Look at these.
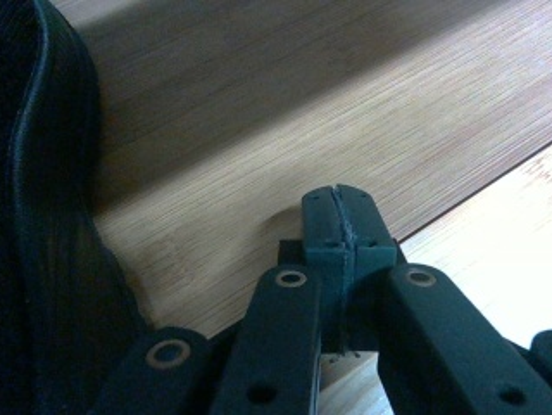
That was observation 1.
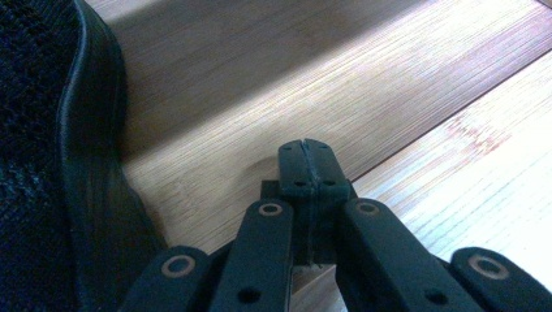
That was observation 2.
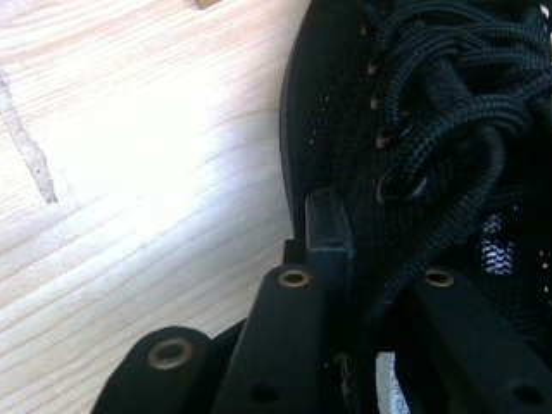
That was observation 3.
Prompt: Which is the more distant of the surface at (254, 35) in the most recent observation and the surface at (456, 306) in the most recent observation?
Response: surface at (254, 35) in the most recent observation

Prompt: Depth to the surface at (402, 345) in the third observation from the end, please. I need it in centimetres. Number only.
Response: 6.5

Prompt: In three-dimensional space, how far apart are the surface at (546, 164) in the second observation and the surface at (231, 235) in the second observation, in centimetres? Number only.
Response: 13.1

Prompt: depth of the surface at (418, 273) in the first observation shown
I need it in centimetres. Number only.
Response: 7.2

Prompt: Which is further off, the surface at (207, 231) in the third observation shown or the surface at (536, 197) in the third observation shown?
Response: surface at (207, 231) in the third observation shown

